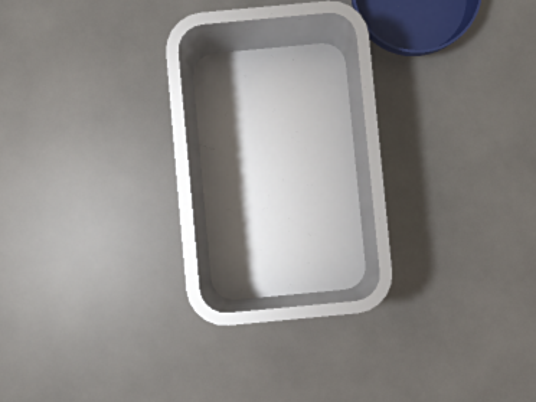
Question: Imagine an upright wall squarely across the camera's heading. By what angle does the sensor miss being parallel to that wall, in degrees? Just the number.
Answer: 88

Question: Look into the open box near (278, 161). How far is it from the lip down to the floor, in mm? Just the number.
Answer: 98

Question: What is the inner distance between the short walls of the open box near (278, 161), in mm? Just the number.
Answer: 185

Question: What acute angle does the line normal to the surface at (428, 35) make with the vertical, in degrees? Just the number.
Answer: 0

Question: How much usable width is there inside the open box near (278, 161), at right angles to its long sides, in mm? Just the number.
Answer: 115

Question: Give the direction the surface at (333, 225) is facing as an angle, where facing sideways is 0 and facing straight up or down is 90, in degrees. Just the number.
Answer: 90

